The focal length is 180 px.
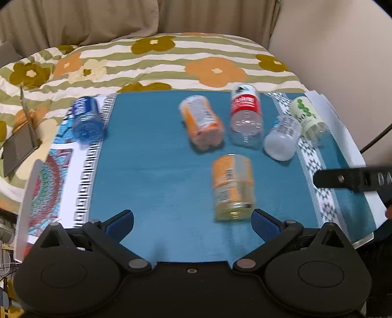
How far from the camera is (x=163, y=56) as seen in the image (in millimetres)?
802

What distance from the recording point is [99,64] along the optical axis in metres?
0.795

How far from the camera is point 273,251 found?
0.222ft

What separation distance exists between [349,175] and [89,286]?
177 millimetres

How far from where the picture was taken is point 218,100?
1.272 ft

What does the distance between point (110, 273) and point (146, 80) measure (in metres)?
0.795

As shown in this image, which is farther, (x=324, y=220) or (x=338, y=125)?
(x=338, y=125)

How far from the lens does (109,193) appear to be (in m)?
0.269

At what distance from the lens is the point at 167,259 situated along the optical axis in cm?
22.7

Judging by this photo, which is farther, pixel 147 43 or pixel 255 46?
pixel 255 46

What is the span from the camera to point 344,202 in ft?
0.902

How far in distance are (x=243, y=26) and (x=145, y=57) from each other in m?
0.874

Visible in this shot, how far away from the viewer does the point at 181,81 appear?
0.707 meters

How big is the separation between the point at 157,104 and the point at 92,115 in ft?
0.473

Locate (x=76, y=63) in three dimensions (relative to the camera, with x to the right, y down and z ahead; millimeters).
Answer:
(-699, -643, 798)

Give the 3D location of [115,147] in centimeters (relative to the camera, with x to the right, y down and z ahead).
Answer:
(-14.0, -4.1, 31.2)

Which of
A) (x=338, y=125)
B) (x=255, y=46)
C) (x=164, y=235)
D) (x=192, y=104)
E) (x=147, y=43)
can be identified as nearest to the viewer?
(x=164, y=235)
